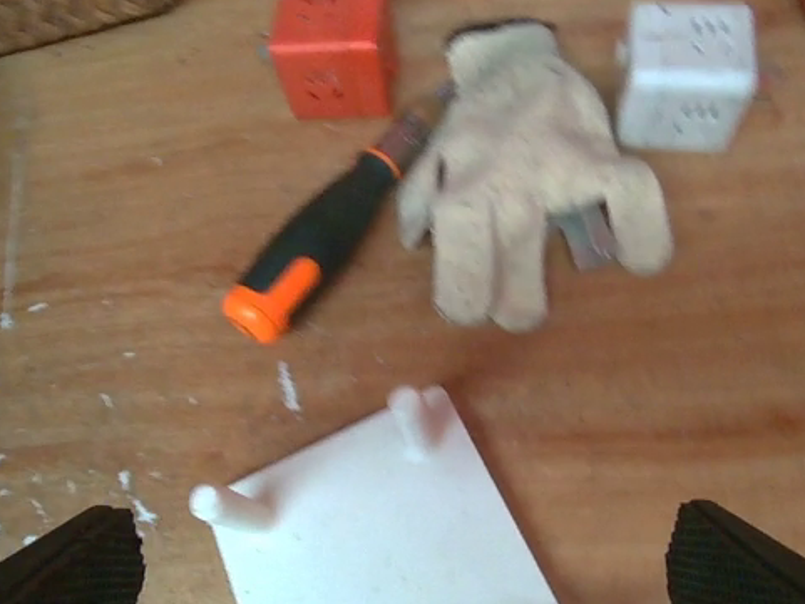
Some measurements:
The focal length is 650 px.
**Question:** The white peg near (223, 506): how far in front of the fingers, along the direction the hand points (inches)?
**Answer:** roughly 4.2 inches

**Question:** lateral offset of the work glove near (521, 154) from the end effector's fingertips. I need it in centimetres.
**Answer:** right: 5.3 centimetres

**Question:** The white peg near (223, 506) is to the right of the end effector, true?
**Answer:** no

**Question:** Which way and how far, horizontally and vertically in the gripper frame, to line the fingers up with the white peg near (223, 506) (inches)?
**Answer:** left: 2.6 inches / down: 3.8 inches

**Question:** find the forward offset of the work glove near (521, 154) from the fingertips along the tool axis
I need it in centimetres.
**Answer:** roughly 24.0 centimetres

